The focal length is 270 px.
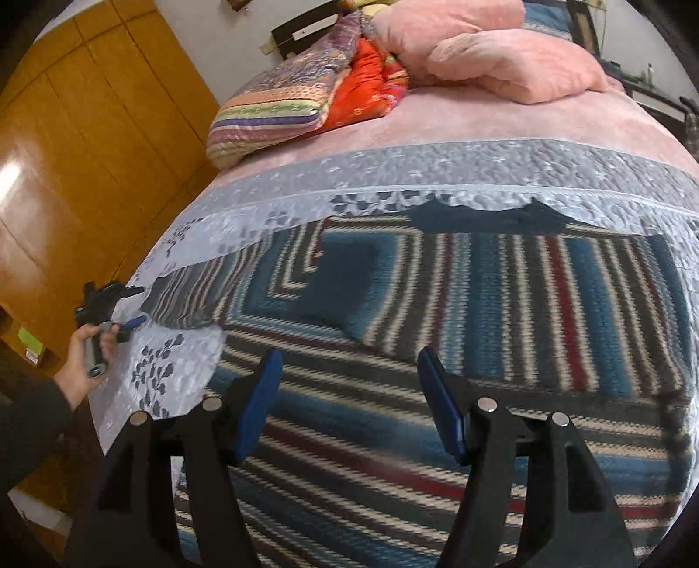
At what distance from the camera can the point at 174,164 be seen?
147.2 centimetres

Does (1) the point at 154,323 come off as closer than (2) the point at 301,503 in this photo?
No

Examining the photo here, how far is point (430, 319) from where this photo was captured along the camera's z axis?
227mm

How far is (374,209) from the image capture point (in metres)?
0.36

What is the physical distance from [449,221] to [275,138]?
578 mm

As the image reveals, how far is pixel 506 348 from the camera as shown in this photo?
0.18m

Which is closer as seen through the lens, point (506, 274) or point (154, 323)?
point (506, 274)

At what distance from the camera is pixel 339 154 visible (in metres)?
0.52

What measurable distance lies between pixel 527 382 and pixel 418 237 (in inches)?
7.49

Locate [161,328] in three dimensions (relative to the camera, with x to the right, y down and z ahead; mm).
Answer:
(-363, 79, 414)

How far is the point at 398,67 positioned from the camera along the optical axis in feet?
1.98

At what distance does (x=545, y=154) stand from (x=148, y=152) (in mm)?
2107

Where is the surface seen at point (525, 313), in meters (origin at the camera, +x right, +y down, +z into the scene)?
(0.147, 0.022, 0.190)

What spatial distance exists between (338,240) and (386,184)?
0.438 ft

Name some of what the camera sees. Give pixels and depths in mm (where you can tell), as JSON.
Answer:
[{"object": "striped pillow", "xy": [271, 114], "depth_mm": 575}, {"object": "pink sheet", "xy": [481, 118], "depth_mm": 427}, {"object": "pink duvet", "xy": [503, 57]}, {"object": "orange cushion", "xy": [371, 83], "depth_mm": 583}, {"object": "knitted sweater", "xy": [481, 306], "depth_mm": 214}]

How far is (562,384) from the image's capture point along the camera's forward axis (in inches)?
5.78

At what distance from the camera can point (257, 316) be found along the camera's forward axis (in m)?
0.31

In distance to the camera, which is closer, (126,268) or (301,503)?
(301,503)
